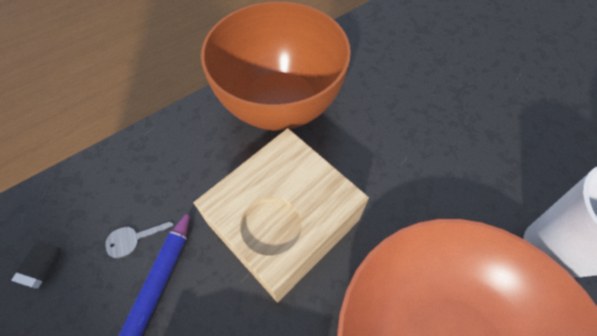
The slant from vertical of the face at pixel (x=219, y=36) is 4 degrees.
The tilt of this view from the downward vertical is 29 degrees.
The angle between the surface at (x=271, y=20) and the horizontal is 82 degrees.
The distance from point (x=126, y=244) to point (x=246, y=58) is 9.0 inches.
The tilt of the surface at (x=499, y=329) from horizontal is 4 degrees.
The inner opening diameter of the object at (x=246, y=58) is 5.3 inches.
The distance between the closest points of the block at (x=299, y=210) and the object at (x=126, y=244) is 1.3 inches.
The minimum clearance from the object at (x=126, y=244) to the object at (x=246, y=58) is 4.6 inches.
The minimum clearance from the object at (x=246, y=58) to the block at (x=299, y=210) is 0.3 inches.
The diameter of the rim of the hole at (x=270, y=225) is 1.9 inches.
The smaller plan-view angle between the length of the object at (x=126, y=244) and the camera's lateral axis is 21 degrees.
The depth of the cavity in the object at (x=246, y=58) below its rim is 2.7 inches.
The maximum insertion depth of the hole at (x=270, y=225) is 0.3 inches.
